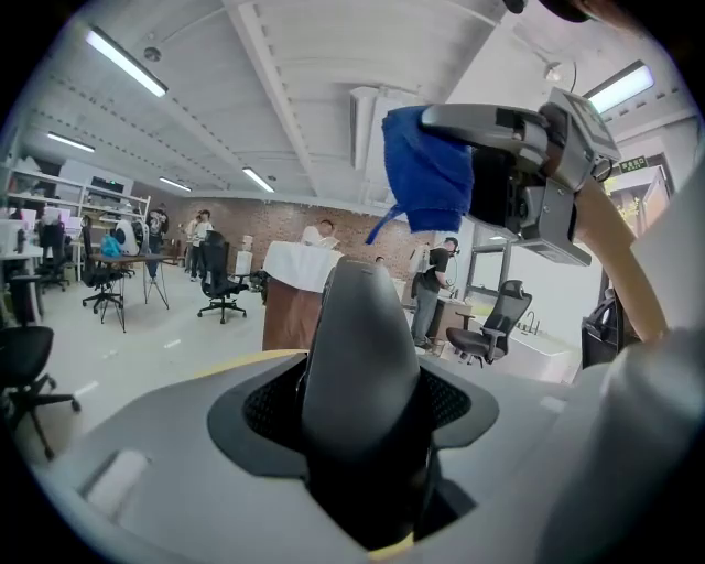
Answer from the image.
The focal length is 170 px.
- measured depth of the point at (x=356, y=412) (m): 0.066
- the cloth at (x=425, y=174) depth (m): 0.117
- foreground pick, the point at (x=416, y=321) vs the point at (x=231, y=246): point at (x=416, y=321)
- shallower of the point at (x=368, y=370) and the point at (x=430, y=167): point at (x=368, y=370)
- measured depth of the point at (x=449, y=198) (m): 0.117
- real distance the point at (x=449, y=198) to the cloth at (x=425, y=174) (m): 0.028
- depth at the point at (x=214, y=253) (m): 1.613
